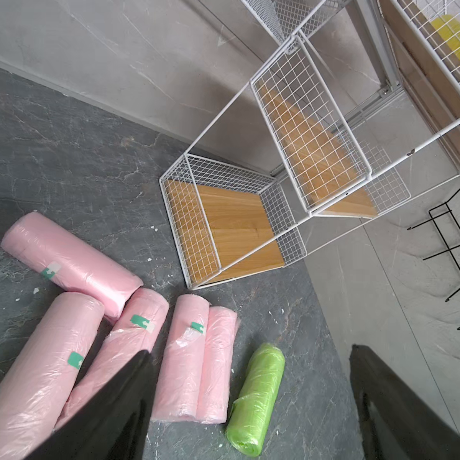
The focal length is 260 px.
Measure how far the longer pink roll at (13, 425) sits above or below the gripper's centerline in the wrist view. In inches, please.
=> down 5.0
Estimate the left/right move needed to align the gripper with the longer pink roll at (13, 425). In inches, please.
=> left 7.1
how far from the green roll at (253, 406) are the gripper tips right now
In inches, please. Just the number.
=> 12.7
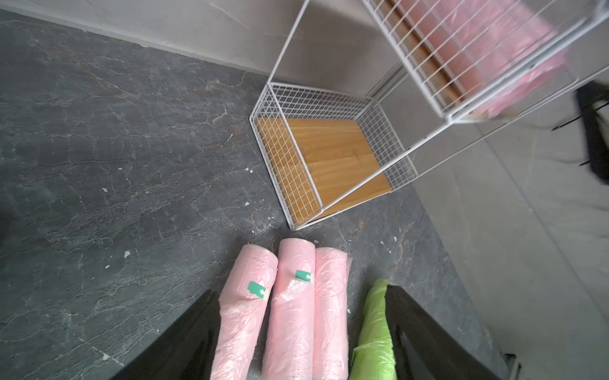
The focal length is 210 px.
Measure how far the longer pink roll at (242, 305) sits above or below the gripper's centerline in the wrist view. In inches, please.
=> down 3.9
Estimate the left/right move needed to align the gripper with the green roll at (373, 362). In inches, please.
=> right 3.3
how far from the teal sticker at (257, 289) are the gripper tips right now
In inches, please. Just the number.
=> 5.4
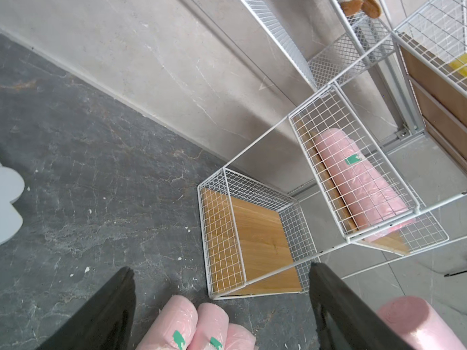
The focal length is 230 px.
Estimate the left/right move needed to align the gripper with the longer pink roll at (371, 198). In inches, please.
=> right 6.6
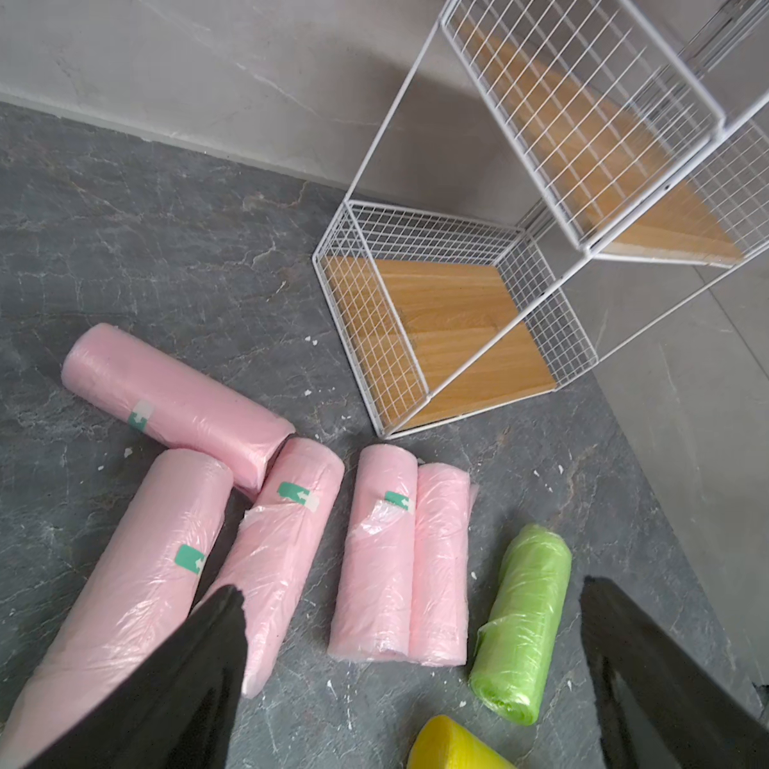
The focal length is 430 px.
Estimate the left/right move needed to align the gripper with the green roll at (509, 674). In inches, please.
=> right 2.6
